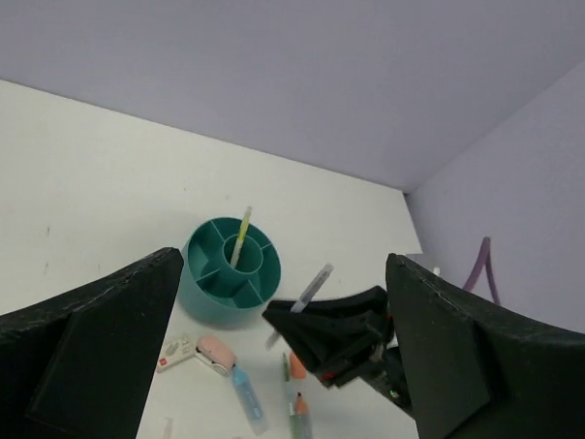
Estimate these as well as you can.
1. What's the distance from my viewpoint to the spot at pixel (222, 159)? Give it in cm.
77.3 centimeters
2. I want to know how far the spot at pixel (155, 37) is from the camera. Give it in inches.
23.2 inches
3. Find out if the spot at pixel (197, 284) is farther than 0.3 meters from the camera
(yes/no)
yes
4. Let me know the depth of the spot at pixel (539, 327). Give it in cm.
7.8 centimeters
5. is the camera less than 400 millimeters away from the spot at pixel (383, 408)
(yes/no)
no
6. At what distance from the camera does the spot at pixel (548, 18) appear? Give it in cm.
64.9 centimeters
